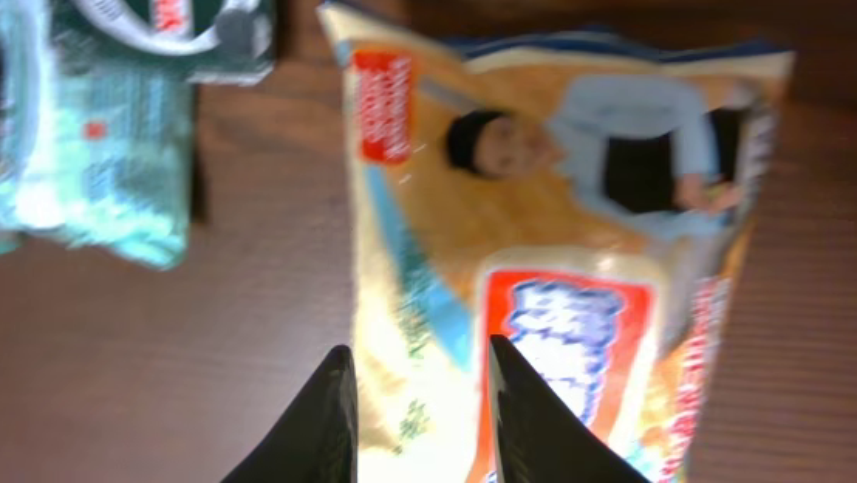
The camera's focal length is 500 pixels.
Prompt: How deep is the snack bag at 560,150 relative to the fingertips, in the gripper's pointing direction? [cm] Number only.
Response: 6.0

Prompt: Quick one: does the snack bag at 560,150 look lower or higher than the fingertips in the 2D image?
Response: higher

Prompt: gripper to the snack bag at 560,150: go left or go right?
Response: right

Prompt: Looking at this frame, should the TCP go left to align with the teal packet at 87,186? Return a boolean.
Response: true

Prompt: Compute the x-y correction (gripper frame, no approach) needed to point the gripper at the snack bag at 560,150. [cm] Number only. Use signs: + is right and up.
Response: [4.2, 2.7]

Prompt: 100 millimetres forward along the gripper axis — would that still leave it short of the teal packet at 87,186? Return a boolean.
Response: false

